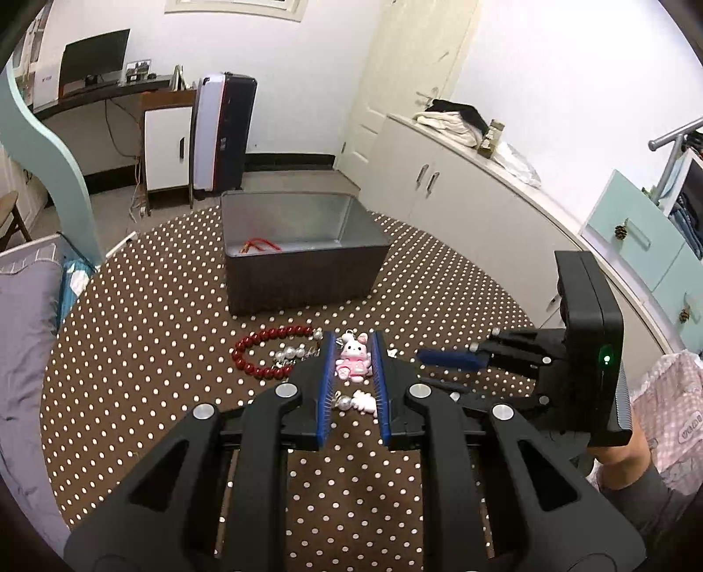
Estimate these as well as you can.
The estimated depth of the spot at pixel (222, 169) from the camera is 142.9 centimeters.
The distance from the camera to the spot at pixel (546, 306) exceeds that to the spot at pixel (171, 399) by 63.5 centimeters.
The camera is separated from the spot at pixel (240, 430) by 6.3 centimeters.
Seen from the camera, the spot at pixel (361, 195) lies at a depth of 149.6 centimeters.
Of the spot at pixel (403, 467) and the spot at pixel (347, 173), the one in front from the camera's view is the spot at pixel (403, 467).
The real-world distance between the spot at pixel (361, 195) and the spot at pixel (347, 173) is approximately 96.0 centimeters.
